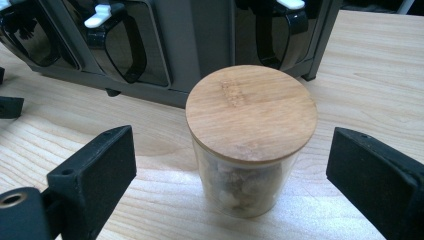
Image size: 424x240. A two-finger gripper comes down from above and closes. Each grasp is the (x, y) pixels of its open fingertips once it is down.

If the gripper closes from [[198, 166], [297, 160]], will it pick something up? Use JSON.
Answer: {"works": false, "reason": "too_narrow"}

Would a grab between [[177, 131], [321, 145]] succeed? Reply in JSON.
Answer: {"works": true}

